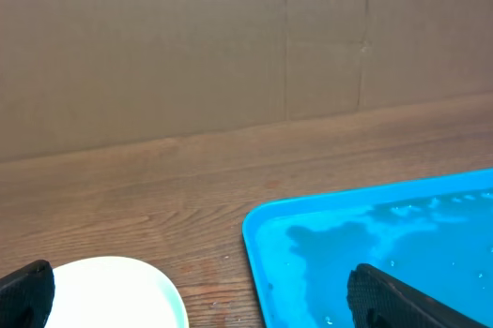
Could you estimate how far the tray at <417, 228> is from the camera? Roughly is fine.
=> 317 mm
What lateral offset do the fingertips have to make up to be aligned with the tray at <417, 228>? Roughly is fine.
=> 225 mm right
